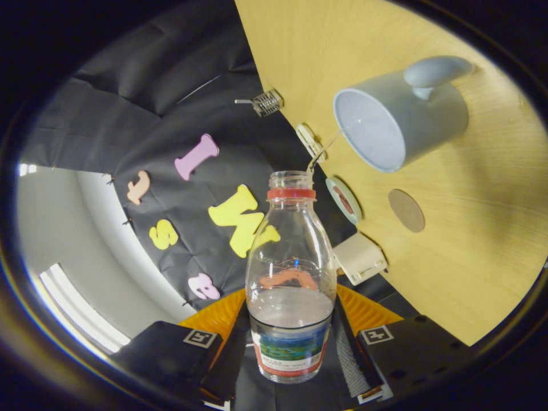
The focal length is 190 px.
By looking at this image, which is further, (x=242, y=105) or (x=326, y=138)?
(x=242, y=105)

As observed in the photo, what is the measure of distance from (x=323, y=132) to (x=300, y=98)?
0.405ft

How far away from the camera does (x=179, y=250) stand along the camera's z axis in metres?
1.096

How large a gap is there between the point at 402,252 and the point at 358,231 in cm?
41.5

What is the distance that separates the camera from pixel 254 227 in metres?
0.944

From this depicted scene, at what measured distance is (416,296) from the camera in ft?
1.325

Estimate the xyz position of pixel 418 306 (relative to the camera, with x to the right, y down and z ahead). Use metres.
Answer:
(0.509, 0.414, 0.416)

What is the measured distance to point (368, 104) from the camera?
8.8 cm

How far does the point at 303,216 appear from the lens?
106 millimetres

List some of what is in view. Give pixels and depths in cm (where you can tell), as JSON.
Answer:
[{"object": "wooden table", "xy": [488, 240]}, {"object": "round brown coaster", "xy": [406, 210], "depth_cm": 27.4}, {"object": "clear plastic bottle", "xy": [290, 268]}, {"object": "cream box", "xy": [360, 258], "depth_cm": 55.0}, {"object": "grey-blue cup", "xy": [400, 116], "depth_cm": 7.5}, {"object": "small wire basket", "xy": [266, 103]}]

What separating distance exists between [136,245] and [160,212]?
0.557m

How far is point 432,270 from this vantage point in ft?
0.825

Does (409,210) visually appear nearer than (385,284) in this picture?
Yes

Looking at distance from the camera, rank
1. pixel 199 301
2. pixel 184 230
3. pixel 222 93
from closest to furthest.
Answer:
pixel 222 93 → pixel 184 230 → pixel 199 301

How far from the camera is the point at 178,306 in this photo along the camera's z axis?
1294 mm

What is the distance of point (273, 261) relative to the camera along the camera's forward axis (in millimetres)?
97

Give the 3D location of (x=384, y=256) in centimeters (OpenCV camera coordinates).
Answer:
(39.3, 20.8, 56.3)

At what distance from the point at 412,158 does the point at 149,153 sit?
1.322 metres
